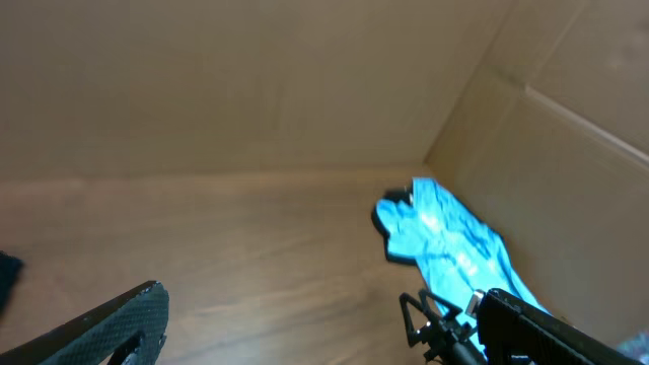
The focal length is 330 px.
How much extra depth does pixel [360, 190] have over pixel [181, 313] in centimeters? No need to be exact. approximately 44 cm
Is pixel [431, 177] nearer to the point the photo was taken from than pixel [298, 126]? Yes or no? no
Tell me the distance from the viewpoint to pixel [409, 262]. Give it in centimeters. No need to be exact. approximately 90 cm
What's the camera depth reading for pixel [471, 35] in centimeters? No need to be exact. approximately 95 cm
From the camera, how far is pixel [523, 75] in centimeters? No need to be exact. approximately 97 cm
